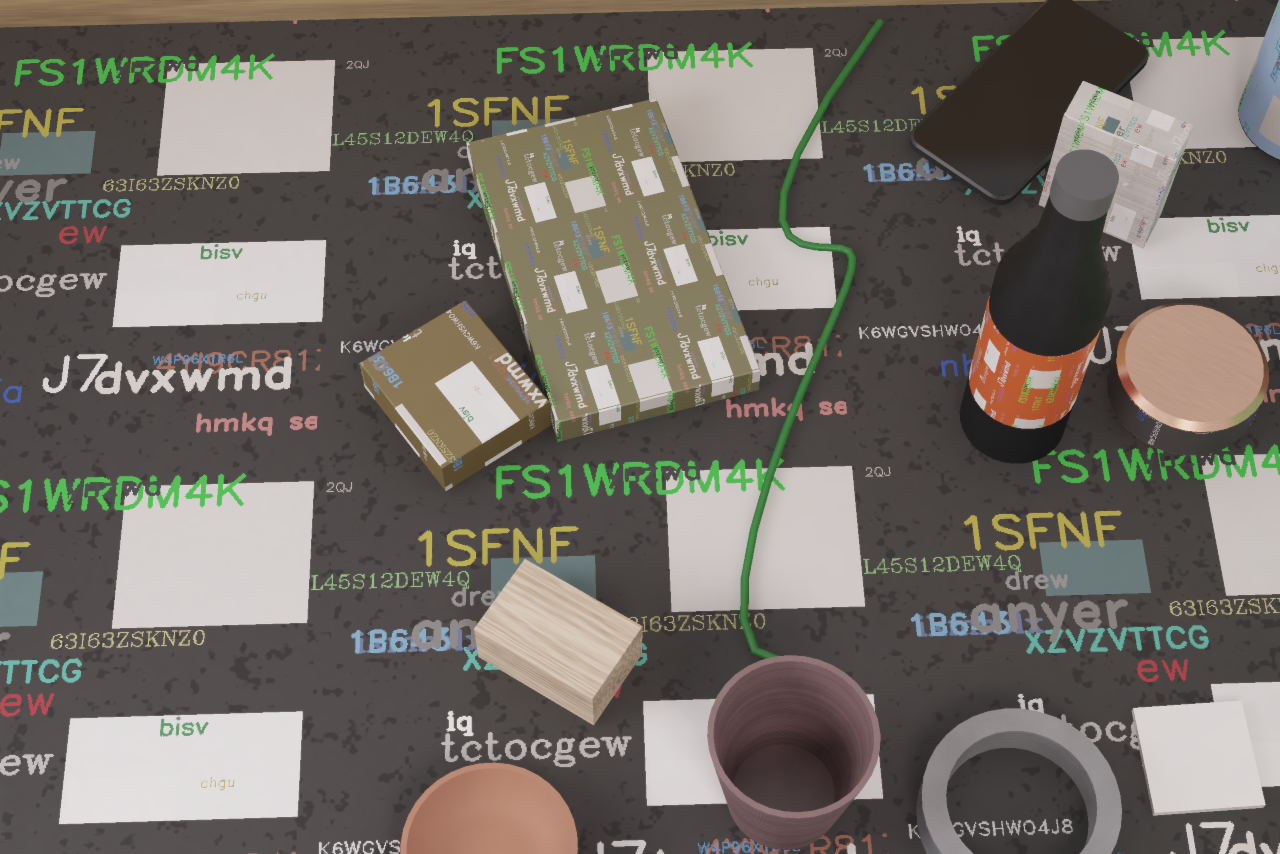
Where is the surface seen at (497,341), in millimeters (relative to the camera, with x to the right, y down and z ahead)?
(-81, -48, 1196)

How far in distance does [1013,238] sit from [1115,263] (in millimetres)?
62

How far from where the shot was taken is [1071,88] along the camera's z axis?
1312 millimetres

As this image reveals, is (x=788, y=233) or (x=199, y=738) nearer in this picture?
(x=199, y=738)

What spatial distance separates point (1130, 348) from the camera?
3.890 feet

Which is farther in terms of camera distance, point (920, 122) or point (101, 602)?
point (920, 122)

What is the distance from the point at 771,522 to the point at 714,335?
114mm

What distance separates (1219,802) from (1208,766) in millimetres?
20

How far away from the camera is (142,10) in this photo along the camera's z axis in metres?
1.407

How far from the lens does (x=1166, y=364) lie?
3.873 ft

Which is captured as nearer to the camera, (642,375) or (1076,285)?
(1076,285)

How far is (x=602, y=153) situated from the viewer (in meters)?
1.268

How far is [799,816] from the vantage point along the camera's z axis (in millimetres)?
999

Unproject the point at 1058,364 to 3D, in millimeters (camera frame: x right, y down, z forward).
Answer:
(217, -32, 1097)

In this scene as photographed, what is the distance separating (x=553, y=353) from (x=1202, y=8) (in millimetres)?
494

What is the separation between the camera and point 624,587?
3.775 ft

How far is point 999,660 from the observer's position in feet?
3.706
